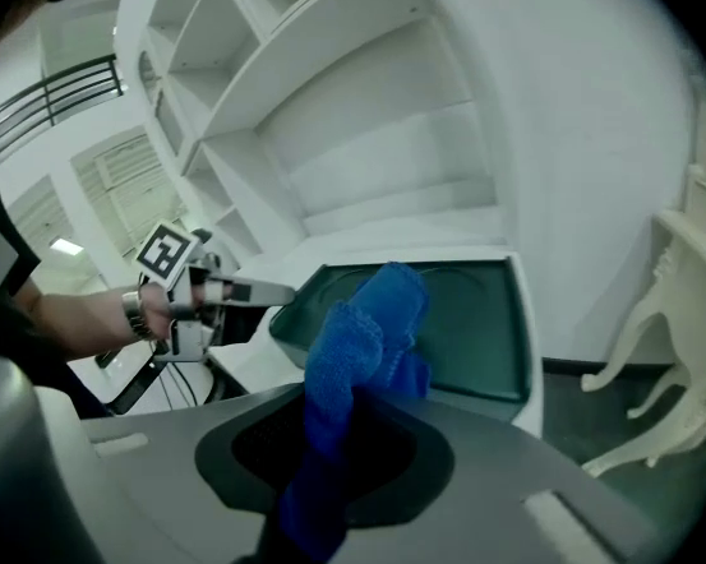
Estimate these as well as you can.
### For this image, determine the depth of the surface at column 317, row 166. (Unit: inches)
25 inches.

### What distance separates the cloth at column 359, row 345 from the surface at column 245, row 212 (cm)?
68 centimeters.

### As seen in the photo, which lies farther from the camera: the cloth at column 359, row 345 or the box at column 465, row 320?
The box.

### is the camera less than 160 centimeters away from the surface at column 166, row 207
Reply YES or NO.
NO.

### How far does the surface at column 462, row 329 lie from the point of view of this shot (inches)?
6 inches.

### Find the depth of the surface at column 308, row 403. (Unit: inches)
3 inches.

